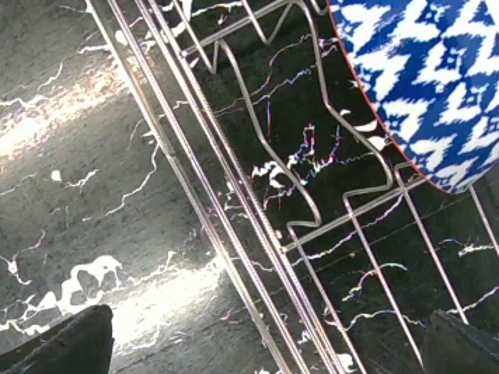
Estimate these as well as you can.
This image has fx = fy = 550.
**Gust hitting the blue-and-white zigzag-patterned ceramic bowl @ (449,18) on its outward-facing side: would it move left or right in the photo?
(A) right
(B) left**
B

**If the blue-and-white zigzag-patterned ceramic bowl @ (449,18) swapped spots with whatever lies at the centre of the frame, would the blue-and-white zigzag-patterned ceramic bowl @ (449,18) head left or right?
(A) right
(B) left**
B

